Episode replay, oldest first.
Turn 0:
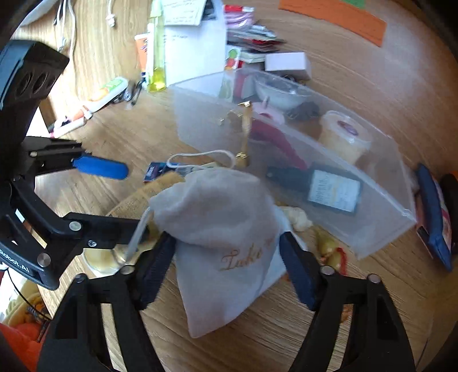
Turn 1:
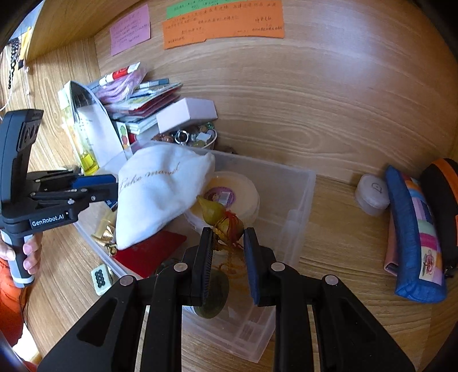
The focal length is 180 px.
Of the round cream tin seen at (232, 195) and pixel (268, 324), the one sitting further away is the round cream tin seen at (232, 195).
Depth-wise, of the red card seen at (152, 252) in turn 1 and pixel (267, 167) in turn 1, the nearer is the red card seen at (152, 252) in turn 1.
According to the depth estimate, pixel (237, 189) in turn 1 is 15.9 cm from the camera.
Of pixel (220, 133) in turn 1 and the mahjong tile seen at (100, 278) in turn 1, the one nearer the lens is the mahjong tile seen at (100, 278) in turn 1.
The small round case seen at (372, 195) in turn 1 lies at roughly 19.0 cm from the camera.
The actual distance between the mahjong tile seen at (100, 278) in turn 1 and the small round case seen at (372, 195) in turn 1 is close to 36.7 cm.
